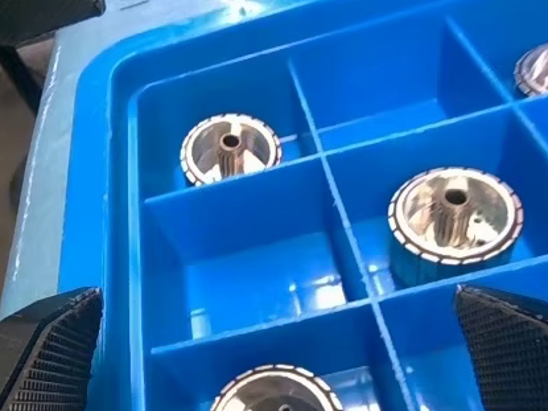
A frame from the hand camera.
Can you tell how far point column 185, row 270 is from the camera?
Measured from the camera, point column 185, row 270 is 0.176 m away.

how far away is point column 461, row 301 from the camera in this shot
From where the picture was taken, point column 461, row 301 is about 0.106 m away.

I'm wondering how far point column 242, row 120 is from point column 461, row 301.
Measured in 3D, the distance from point column 461, row 301 to point column 242, row 120 is 0.099 m.

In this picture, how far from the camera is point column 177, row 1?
From the viewpoint of this photo, point column 177, row 1 is 0.322 m away.

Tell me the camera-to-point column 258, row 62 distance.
In this image, the depth of point column 258, row 62 is roughly 0.181 m.

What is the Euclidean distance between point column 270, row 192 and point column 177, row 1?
The distance separating point column 270, row 192 and point column 177, row 1 is roughly 0.210 m.

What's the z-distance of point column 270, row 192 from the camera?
From where the picture was taken, point column 270, row 192 is about 0.160 m away.

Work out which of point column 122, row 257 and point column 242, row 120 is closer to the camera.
Comparing point column 122, row 257 and point column 242, row 120, the smaller distance from the camera belongs to point column 122, row 257.

